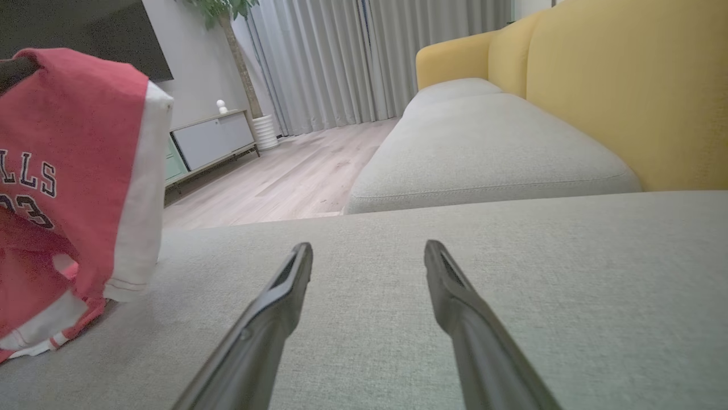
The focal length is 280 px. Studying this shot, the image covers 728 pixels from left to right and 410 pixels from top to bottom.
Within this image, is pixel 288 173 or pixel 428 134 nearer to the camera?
pixel 428 134

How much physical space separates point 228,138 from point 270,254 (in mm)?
2623

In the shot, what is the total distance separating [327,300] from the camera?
25.0 centimetres

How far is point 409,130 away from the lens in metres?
0.92

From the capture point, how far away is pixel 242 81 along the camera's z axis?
301.5 cm

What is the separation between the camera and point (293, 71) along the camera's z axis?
3.48 meters

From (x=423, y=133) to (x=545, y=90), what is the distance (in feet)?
1.88

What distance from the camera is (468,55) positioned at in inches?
88.97

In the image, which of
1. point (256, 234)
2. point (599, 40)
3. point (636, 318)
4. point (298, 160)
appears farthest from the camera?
point (298, 160)

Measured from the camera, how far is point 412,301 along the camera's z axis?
0.750 feet

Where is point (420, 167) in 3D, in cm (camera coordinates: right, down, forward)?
(11.9, -13.1, 60.2)

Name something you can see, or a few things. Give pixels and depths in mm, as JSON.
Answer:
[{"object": "low cabinet", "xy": [211, 139], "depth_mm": 2377}, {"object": "grey cushion", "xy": [512, 285], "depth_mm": 224}, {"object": "garment", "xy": [74, 142], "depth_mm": 209}]

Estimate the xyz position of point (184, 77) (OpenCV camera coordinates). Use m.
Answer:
(-1.649, -1.383, 2.511)

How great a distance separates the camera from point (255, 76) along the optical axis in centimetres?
346.5

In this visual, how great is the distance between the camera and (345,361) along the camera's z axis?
0.639 ft

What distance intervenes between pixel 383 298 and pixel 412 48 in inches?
139.93

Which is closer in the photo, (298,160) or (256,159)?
(298,160)

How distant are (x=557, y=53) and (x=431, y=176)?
75.1cm
